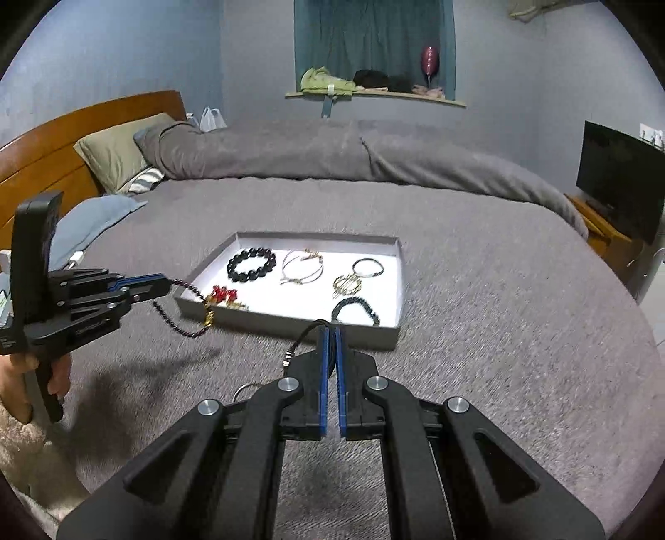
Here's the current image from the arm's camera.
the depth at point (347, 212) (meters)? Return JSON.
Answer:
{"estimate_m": 0.563}
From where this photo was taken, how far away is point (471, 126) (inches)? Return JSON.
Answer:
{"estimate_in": 69.7}
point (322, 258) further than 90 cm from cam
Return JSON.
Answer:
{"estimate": false}
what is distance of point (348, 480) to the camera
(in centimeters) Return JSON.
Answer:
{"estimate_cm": 15.2}
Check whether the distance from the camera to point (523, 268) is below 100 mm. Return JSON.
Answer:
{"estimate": false}
